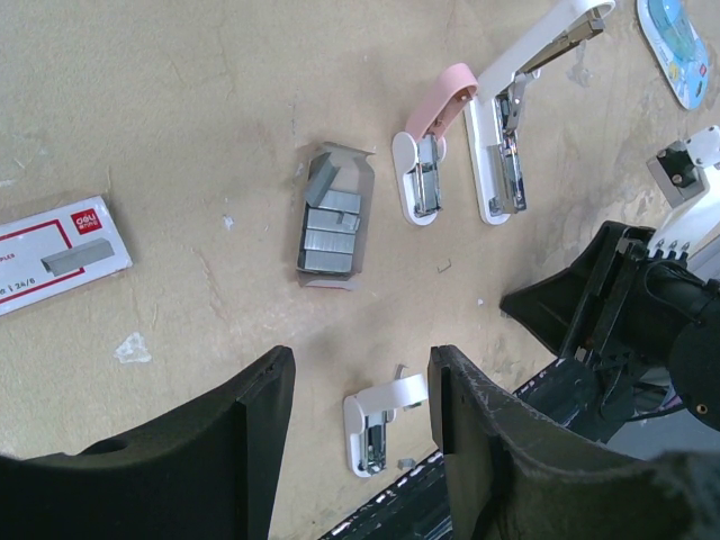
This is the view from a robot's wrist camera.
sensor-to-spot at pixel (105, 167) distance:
0.249 m.
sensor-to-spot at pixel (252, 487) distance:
0.100 m.
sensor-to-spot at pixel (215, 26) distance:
0.267 m.
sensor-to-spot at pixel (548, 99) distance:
0.406 m.
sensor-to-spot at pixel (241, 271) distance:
0.289 m.
